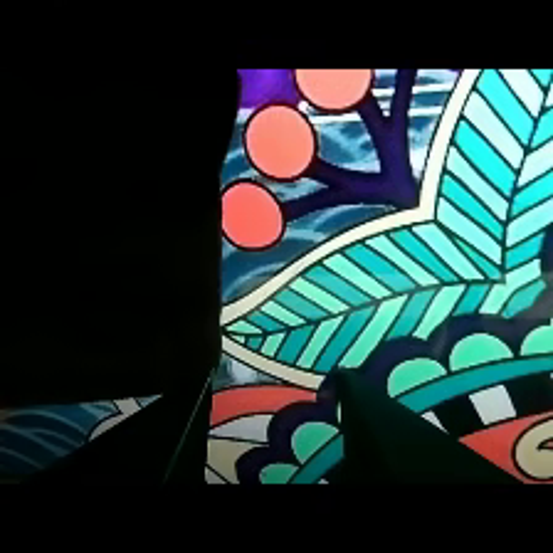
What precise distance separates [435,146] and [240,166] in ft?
0.236

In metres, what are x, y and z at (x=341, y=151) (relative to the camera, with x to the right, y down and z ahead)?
(0.030, -0.049, 0.217)

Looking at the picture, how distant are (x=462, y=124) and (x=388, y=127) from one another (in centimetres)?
2.5

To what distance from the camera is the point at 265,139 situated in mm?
222

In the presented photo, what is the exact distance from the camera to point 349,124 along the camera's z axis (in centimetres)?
21.3

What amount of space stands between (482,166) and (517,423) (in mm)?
109

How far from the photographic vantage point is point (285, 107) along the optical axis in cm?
21.5

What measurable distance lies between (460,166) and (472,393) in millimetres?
95

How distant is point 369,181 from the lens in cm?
21.9

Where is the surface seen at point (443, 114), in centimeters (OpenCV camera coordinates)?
(6.3, -5.9, 20.4)

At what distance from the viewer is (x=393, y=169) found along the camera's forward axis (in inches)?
8.46

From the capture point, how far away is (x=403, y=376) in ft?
0.820

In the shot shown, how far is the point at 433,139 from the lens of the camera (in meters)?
0.208

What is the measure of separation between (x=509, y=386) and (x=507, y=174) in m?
0.087

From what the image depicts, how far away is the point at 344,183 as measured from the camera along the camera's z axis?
0.221m

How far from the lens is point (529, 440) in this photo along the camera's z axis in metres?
0.246

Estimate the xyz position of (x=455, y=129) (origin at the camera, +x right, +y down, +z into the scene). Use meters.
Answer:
(0.068, -0.055, 0.205)
